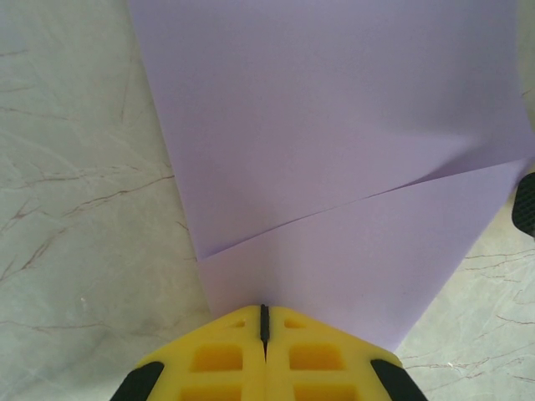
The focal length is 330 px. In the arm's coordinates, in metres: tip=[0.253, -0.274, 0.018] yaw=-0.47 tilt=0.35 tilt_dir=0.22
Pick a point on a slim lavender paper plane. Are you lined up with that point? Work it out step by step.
Slim lavender paper plane: at (318, 120)
Where the gripper would land: (263, 321)
Error right in the image ≈ 0.014 m
Error up in the image ≈ 0.056 m
Image right, in the arm's axes = (cos(yaw), sin(yaw)) = (cos(-0.47), sin(-0.47)) = (0.892, -0.453)
Image up, in the arm's axes = (-sin(yaw), cos(yaw)) = (0.453, 0.892)
Move = error right · image right + error up · image up = 0.014 · (0.892, -0.453) + 0.056 · (0.453, 0.892) = (0.038, 0.044) m
Target = tip + move = (0.253, -0.274) + (0.038, 0.044) = (0.291, -0.230) m
Distance to move = √(0.038² + 0.044²) = 0.058 m
Lined up (within 0.02 m)? 0.058 ≥ 0.02, so no
